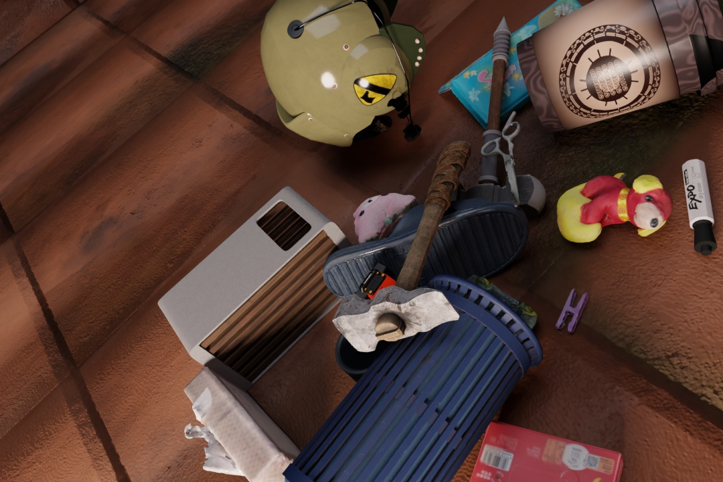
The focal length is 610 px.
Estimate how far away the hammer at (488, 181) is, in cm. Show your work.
Edge pixels: (503, 17), (471, 199)
Real span parallel to the image plane: about 25.2 cm
Span in the image = sqrt((503 - 471)^2 + (199 - 17)^2) = 185 px
Distance from the camera = focal length * real span / span in the image = 610 * 25.2 / 185 = 83.1 cm
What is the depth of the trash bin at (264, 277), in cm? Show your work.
Edge pixels: (191, 357), (332, 221)
Real span parallel to the image plane: about 25.7 cm
Span in the image = sqrt((332 - 191)^2 + (357 - 221)^2) = 196 px
Distance from the camera = focal length * real span / span in the image = 610 * 25.7 / 196 = 80.0 cm
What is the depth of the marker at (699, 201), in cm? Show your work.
Edge pixels: (691, 159), (708, 255)
Real span parallel to the image plane: about 10.9 cm
Span in the image = sqrt((708 - 691)^2 + (255 - 159)^2) = 97 px
Distance from the camera = focal length * real span / span in the image = 610 * 10.9 / 97 = 68.5 cm
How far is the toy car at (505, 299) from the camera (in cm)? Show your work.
Edge pixels: (472, 275), (536, 325)
Real span parallel to the image plane: about 9.2 cm
Span in the image = sqrt((536 - 472)^2 + (325 - 275)^2) = 81 px
Distance from the camera = focal length * real span / span in the image = 610 * 9.2 / 81 = 69.3 cm
